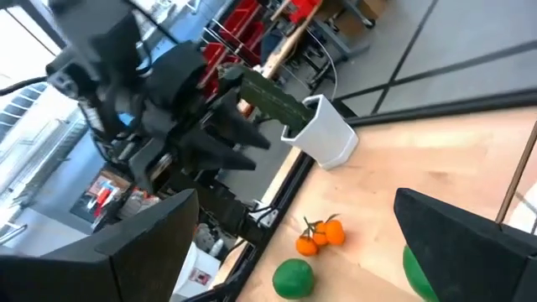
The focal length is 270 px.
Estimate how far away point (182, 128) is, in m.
0.277
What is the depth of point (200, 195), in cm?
63.0
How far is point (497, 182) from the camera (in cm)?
34.9
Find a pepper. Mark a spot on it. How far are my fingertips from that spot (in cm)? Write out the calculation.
Where the fingertips would meet: at (296, 199), depth ≈ 10.9 cm
Pepper: at (294, 279), depth ≈ 47.7 cm
Ahead = object depth - fingertip depth = 47.7 - 10.9 = 36.8 cm
Right of the fingertips ≈ 3.3 cm
Down from the fingertips ≈ 20.5 cm
Total distance = sqrt(ahead^2 + right^2 + down^2) = sqrt(36.8^2 + 3.3^2 + 20.5^2) = 42.3 cm
